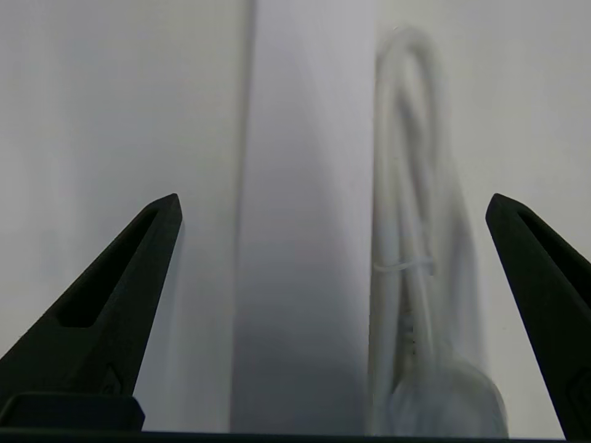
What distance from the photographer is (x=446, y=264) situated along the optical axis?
14.4 centimetres

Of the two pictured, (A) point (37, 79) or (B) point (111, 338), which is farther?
(A) point (37, 79)

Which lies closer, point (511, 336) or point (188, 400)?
point (188, 400)

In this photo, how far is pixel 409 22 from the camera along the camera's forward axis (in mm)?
157

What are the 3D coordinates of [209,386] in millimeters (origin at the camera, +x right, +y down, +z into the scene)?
(-27, 52, 124)

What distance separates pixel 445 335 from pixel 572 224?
0.069 metres

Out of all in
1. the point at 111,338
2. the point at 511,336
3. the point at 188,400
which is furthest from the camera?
the point at 511,336

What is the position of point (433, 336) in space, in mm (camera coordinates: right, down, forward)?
(47, 40, 137)

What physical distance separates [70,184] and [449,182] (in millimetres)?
132

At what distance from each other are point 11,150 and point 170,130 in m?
0.051

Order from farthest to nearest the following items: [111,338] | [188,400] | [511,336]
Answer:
[511,336], [188,400], [111,338]

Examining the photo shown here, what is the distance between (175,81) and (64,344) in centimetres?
9.9

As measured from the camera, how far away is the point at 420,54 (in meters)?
0.156

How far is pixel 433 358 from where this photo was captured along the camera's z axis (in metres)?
0.136

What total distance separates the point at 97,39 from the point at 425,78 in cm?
12.0

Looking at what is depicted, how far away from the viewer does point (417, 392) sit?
13.3cm

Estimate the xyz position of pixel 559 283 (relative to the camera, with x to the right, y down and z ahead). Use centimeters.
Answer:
(5.8, 1.4, 8.7)

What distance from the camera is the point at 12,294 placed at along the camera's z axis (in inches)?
4.85

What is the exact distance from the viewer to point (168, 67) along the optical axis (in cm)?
14.1

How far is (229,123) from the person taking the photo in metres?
0.140

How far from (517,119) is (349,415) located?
0.422ft

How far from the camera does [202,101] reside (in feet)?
0.461

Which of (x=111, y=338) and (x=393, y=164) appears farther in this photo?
(x=393, y=164)
